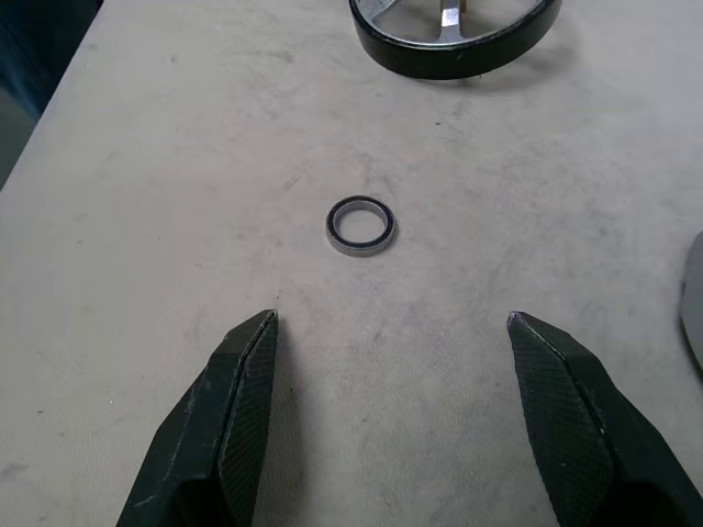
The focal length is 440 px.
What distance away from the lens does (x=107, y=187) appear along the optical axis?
132 mm

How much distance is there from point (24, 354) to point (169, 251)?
0.138ft

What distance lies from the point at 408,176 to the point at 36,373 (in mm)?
111

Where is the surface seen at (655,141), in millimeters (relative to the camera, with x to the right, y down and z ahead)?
(98, -39, 135)

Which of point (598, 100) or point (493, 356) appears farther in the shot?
point (598, 100)

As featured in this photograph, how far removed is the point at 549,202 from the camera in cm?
12.5

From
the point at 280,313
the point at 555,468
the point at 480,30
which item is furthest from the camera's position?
the point at 480,30

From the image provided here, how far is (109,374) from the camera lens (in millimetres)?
103

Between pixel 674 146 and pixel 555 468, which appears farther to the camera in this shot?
pixel 674 146

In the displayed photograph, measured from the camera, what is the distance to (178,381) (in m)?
0.100

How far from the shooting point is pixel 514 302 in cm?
11.2

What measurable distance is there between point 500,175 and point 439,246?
0.105ft

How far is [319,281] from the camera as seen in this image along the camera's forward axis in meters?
0.116

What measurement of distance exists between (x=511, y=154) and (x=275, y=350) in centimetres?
9.4

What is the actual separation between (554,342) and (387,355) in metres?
0.038

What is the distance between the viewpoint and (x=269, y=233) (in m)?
0.124

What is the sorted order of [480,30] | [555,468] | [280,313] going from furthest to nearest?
[480,30] → [280,313] → [555,468]

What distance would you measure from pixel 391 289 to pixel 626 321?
0.059 meters

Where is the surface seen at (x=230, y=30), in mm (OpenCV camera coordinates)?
(-47, -95, 175)

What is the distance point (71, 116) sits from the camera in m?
0.149

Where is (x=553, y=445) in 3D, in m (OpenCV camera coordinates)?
(0.039, 0.034, 0.080)

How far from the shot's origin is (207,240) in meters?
0.123

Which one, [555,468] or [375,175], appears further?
[375,175]
